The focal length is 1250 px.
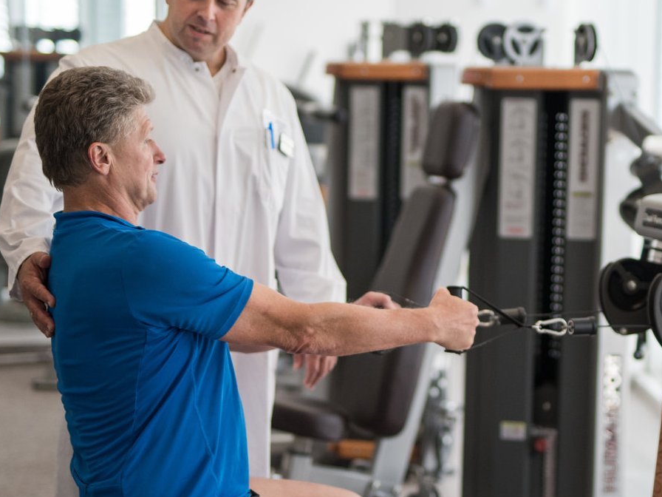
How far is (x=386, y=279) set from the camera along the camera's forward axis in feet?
12.2

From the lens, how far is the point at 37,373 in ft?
21.7

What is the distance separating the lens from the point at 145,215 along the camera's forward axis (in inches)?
105

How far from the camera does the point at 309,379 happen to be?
2.59 meters

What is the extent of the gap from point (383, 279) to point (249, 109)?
1.10 metres

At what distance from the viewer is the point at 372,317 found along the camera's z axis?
208cm

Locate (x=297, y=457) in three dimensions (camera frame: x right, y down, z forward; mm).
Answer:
(-97, 601, 3586)

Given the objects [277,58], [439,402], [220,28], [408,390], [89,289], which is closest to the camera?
[89,289]

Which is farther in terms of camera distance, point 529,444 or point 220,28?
point 529,444

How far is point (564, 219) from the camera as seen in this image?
3671 millimetres

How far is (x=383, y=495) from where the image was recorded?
376 cm

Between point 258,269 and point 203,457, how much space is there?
0.80 meters

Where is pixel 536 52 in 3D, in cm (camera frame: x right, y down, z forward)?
(63, -60, 381)

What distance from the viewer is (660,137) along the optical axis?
3.24 metres

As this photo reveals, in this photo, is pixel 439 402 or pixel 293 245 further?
pixel 439 402

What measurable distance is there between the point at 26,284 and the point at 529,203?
182cm

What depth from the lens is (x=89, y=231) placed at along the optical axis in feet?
6.69

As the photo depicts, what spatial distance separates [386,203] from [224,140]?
205 cm

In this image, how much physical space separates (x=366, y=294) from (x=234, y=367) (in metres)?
0.48

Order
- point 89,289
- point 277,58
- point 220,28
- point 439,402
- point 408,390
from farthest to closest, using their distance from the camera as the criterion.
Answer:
point 277,58 → point 439,402 → point 408,390 → point 220,28 → point 89,289

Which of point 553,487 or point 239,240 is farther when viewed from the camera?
point 553,487

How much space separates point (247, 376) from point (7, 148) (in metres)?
4.49

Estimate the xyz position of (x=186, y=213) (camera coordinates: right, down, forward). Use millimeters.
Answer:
(-307, -74, 2689)
